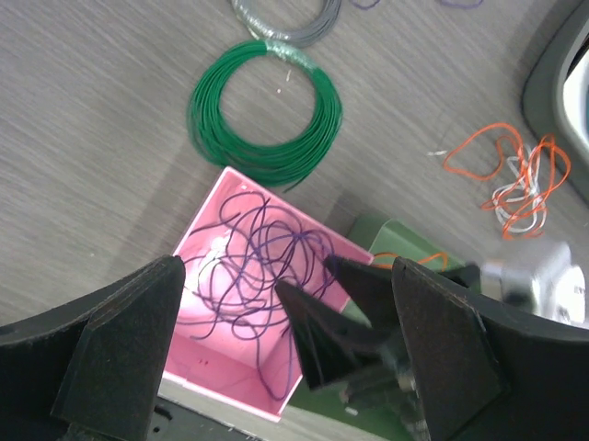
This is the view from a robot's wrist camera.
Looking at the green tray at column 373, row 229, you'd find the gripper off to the left in this shot.
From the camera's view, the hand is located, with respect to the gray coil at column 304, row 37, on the left.
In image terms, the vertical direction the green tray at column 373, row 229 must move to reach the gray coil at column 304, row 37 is up.
